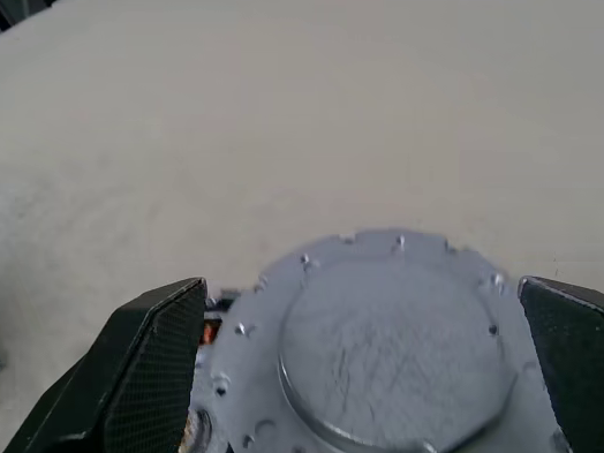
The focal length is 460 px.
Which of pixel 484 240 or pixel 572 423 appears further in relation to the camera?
pixel 484 240

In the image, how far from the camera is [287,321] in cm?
12.1

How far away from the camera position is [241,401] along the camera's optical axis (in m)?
0.109

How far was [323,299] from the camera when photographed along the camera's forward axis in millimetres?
123

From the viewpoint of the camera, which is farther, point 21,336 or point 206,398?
point 21,336

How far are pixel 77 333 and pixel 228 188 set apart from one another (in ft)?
0.310

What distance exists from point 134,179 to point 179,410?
0.661 feet

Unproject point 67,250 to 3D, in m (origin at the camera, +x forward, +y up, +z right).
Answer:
(0.228, -0.012, -0.117)

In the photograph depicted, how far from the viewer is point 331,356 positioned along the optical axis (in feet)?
0.360

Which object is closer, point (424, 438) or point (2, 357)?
point (424, 438)

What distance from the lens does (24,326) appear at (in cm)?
19.8

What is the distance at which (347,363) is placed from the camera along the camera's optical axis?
0.108 meters

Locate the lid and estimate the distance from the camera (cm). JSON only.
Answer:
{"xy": [390, 360], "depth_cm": 10.6}

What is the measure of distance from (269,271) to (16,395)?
4.67 inches

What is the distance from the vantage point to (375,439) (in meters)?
0.094

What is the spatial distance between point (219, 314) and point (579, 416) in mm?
91

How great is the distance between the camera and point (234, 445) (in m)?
0.103

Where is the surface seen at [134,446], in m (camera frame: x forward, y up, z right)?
(0.062, -0.031, -0.023)
